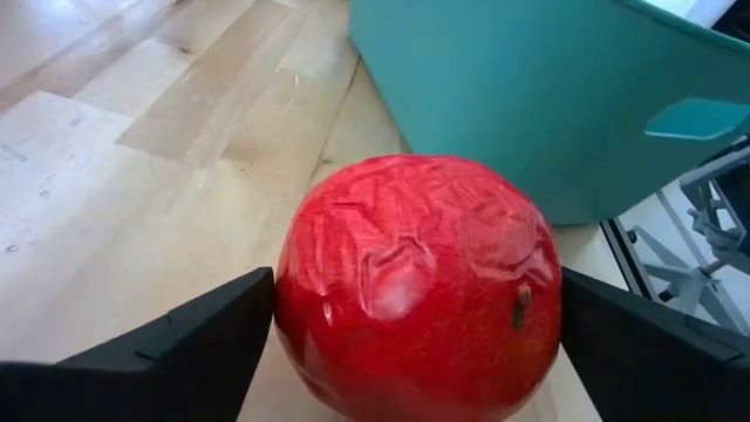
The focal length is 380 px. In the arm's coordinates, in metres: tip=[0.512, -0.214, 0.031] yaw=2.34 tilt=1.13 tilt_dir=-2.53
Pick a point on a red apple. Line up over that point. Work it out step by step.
Red apple: at (418, 287)
Spot straight below the gripper: (413, 280)
Error right in the picture ≈ -0.011 m
Error up in the picture ≈ -0.020 m
Picture right, in the arm's axes = (cos(yaw), sin(yaw)) = (cos(2.34), sin(2.34)) = (-0.696, 0.718)
Picture up, in the arm's axes = (-sin(yaw), cos(yaw)) = (-0.718, -0.696)
Move = error right * picture right + error up * picture up = -0.011 * (-0.696, 0.718) + (-0.020) * (-0.718, -0.696) = (0.022, 0.006) m
Goal = tip + move = (0.512, -0.214) + (0.022, 0.006) = (0.534, -0.208) m
Length of the move = sqrt(0.022^2 + 0.006^2) = 0.023 m
Lined up before the move (within 0.02 m)? 0.023 >= 0.02, so no
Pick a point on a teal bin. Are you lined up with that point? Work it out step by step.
Teal bin: at (551, 95)
Spot straight below the gripper: (413, 280)
Error right in the picture ≈ 0.043 m
Error up in the picture ≈ 0.066 m
Picture right, in the arm's axes = (cos(yaw), sin(yaw)) = (cos(2.34), sin(2.34)) = (-0.696, 0.718)
Picture up, in the arm's axes = (-sin(yaw), cos(yaw)) = (-0.718, -0.696)
Move = error right * picture right + error up * picture up = 0.043 * (-0.696, 0.718) + 0.066 * (-0.718, -0.696) = (-0.077, -0.015) m
Goal = tip + move = (0.512, -0.214) + (-0.077, -0.015) = (0.435, -0.229) m
Length of the move = sqrt((-0.077)^2 + (-0.015)^2) = 0.078 m
Lined up (within 0.02 m)? 0.078 >= 0.02, so no
